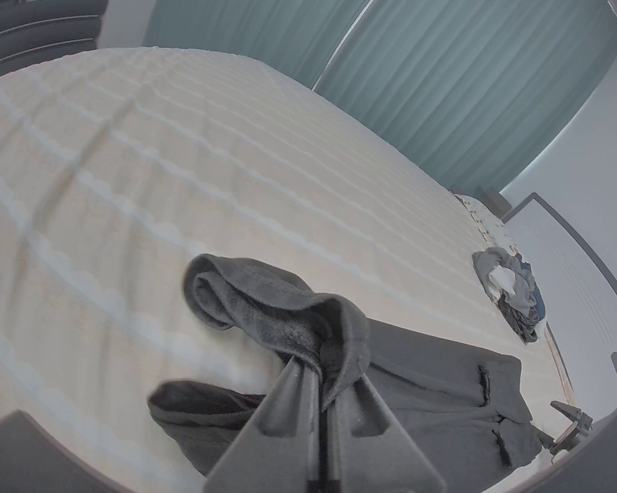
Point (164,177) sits 20.1 centimeters from the camera.
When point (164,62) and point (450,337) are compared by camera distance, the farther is point (164,62).
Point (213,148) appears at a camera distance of 27.2 centimeters.
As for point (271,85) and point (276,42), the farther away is point (276,42).
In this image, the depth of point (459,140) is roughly 130.2 centimeters.
